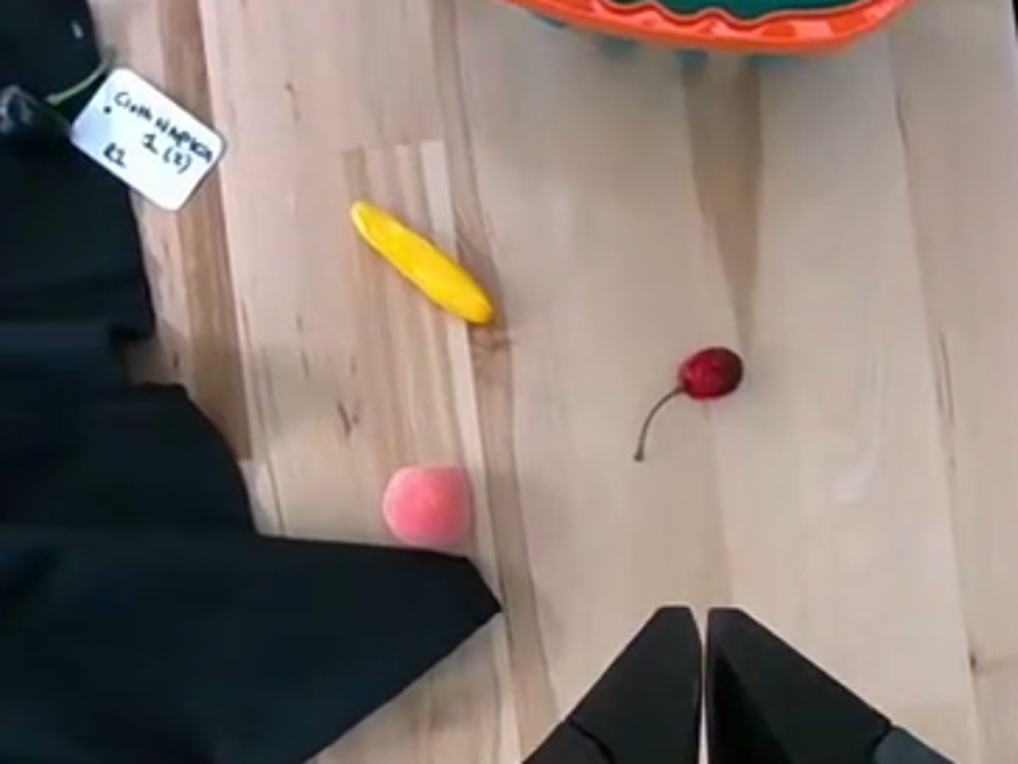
Confirm or deny: the pink ball seen at 432,491 is wider than 50mm.
Answer:
No
If you measured straight from the limp black cloth seen at 46,661 to the pink ball seen at 432,491 with a ruler, what would you get? [mm] Tell me briefly.
Answer:
153mm or so.
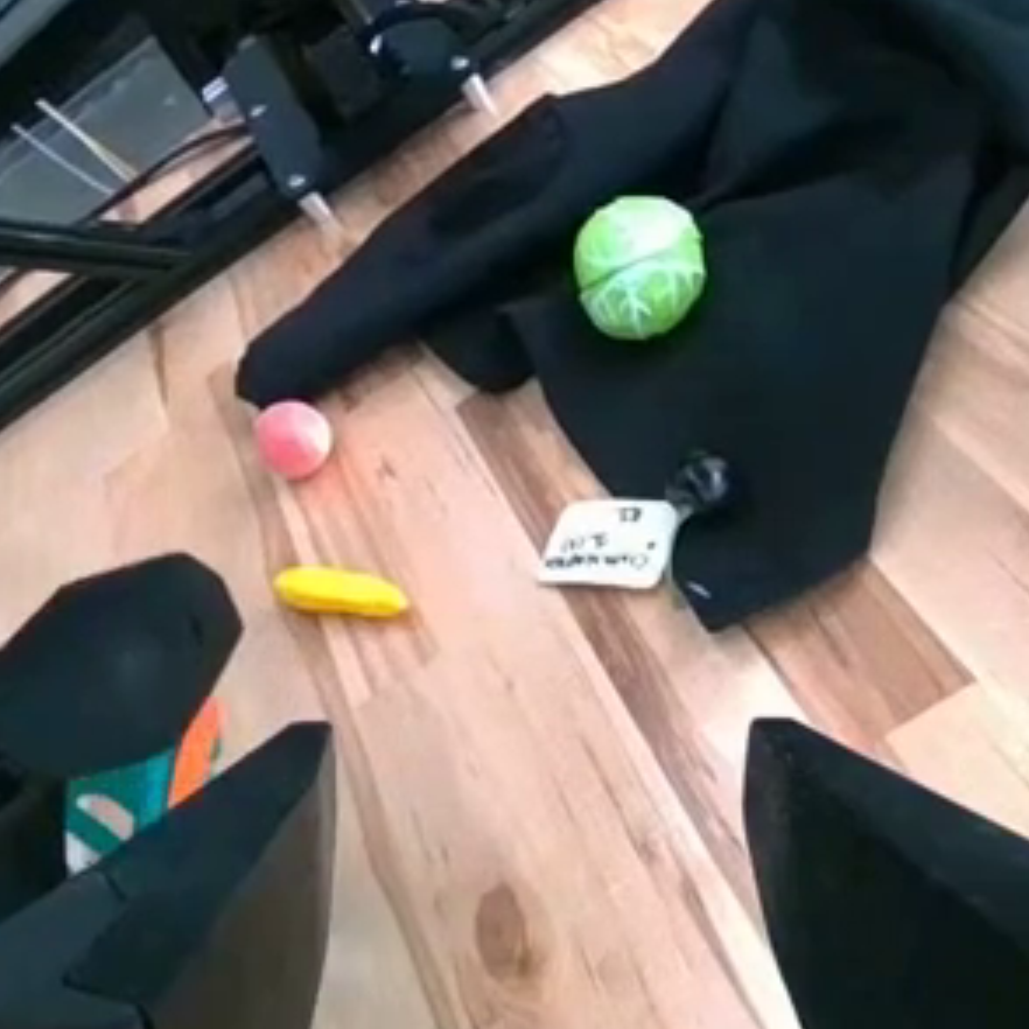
Confirm or deny: the lime-green ball seen at 642,253 is wider than 90mm.
Answer:
No
If you measured straight from the lime-green ball seen at 642,253 to the pink ball seen at 292,425 with a ruler, what would you get? [mm] Tell me briefly.
Answer:
168mm or so.
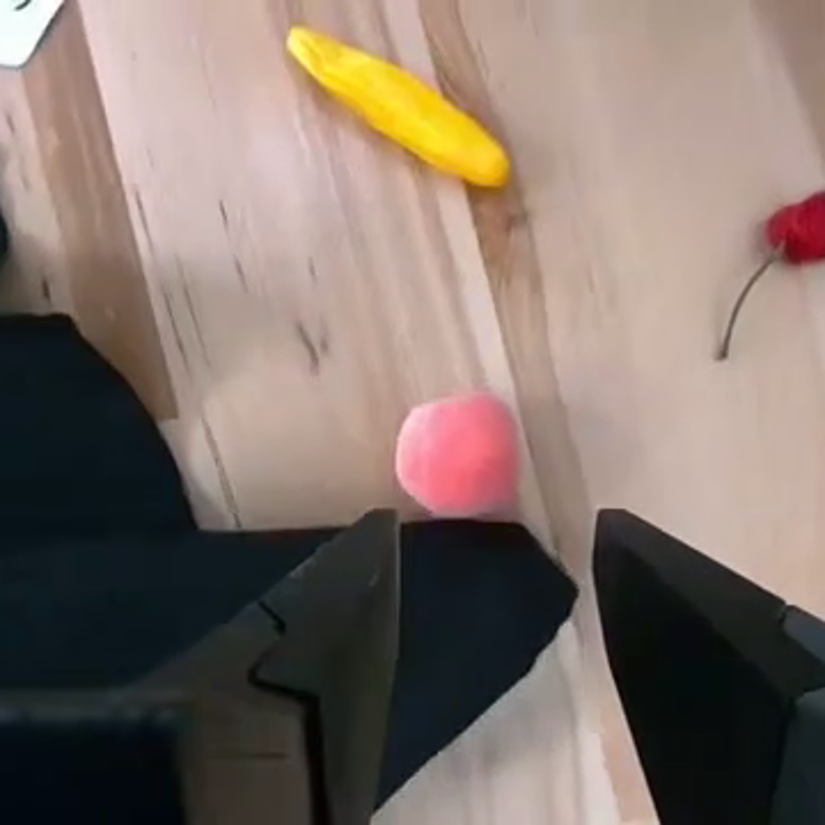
If you measured straight from the pink ball seen at 461,434 to the stem seen at 720,356 with a ruler, what would you get? [mm] Tell me briefly.
Answer:
81mm or so.
